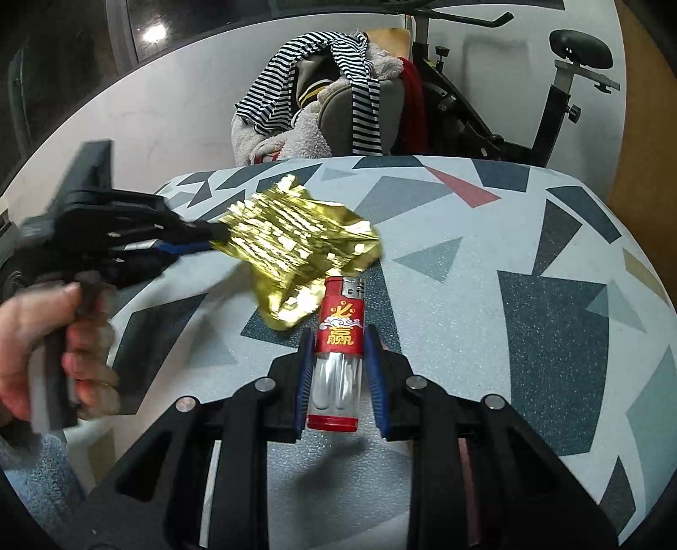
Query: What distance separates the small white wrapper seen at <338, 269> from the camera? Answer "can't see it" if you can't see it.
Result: can't see it
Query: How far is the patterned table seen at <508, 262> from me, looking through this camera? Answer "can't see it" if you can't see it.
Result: ~7.2in.
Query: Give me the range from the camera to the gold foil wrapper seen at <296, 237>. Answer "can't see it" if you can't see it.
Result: ~8.1in.
